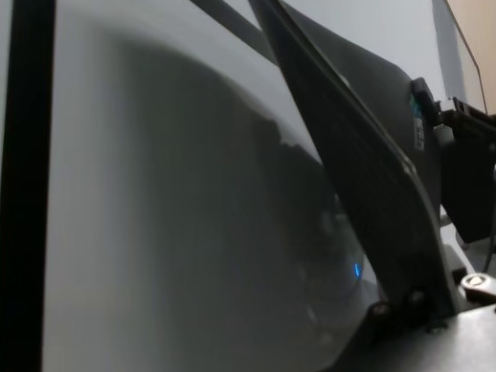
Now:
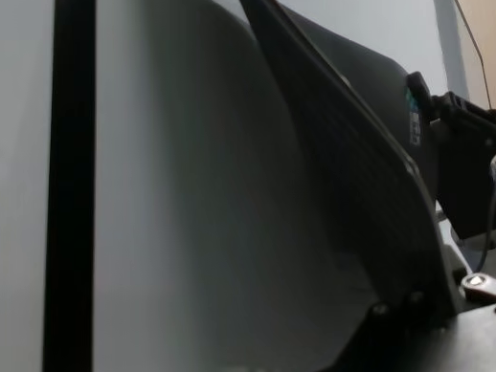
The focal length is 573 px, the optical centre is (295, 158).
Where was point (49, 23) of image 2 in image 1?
[8, 49]
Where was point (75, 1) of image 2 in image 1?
[35, 27]
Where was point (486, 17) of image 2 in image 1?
[485, 32]
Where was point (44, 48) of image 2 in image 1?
[2, 73]
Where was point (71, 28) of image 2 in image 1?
[31, 53]
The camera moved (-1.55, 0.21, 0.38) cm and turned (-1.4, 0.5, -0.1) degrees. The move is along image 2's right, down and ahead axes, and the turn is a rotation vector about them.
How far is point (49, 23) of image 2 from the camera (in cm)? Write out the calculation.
Match in image 1: (8, 49)
Lens distortion: small
With the camera's turn undone = (8, 49) rotated by (1.4, -0.5, 0.1) degrees = (0, 33)
Disparity in x = 0 − 49 = -49 px
Pixels from centre = 0 − 295 = -295 px
Depth = (focal length × move right − pixels from centre × move ahead) / disparity = (573 × (-1.55) − (-295) × 0.38) / (-49) = (-888.15 − (-112.1)) / (-49) = -776.05 / (-49) = 15.8 cm
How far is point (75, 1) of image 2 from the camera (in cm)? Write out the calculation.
Match in image 1: (35, 27)
Lens distortion: small
With the camera's turn undone = (35, 27) rotated by (1.4, -0.5, 0.1) degrees = (28, 11)
Disparity in x = 28 − 75 = -47 px
Pixels from centre = 28 − 295 = -267 px
Depth = (focal length × move right − pixels from centre × move ahead) / disparity = (573 × (-1.55) − (-267) × 0.38) / (-47) = (-888.15 − (-101.46)) / (-47) = -786.69 / (-47) = 16.7 cm
